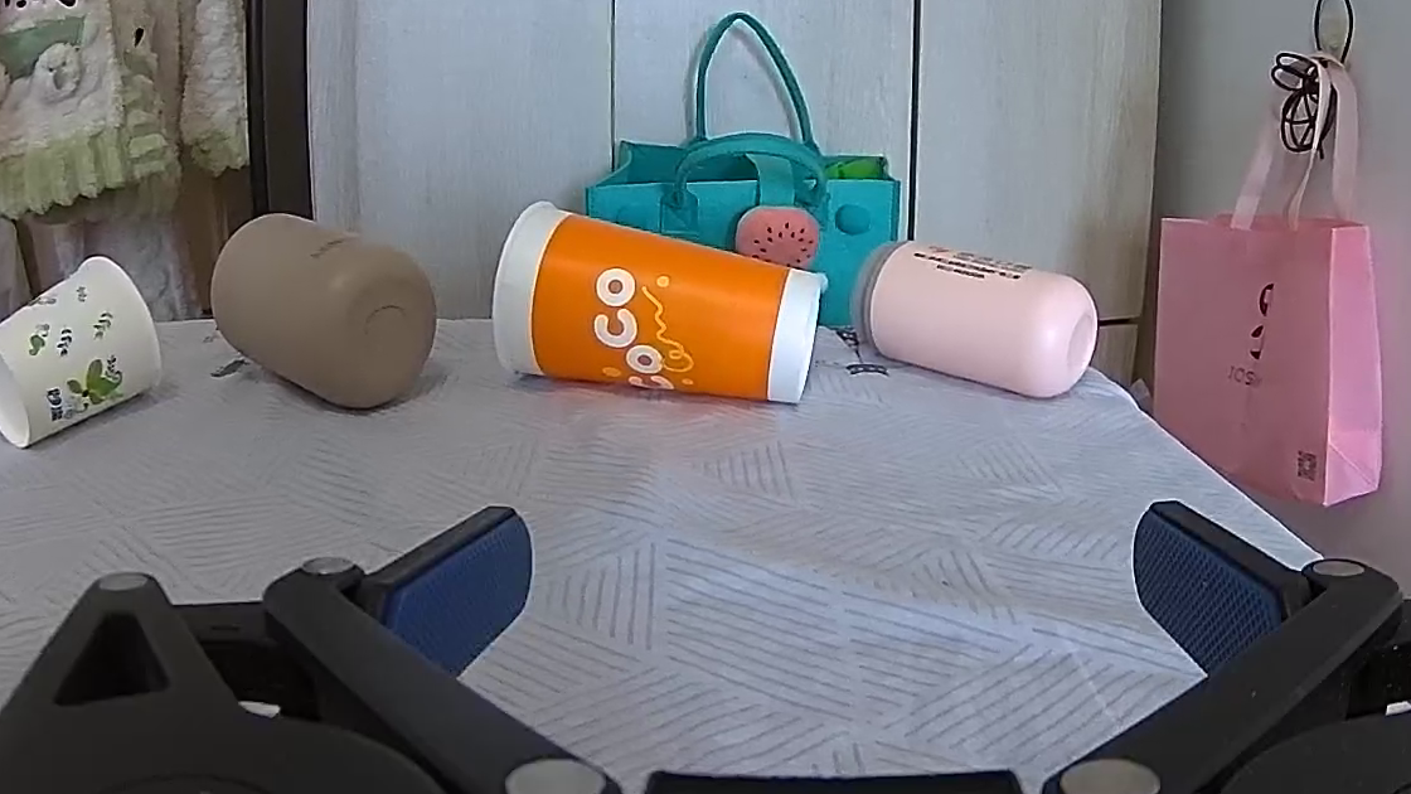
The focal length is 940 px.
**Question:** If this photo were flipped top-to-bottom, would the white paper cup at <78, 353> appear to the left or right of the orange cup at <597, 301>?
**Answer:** left

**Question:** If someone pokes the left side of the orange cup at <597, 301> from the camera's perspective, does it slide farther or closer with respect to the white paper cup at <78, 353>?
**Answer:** farther

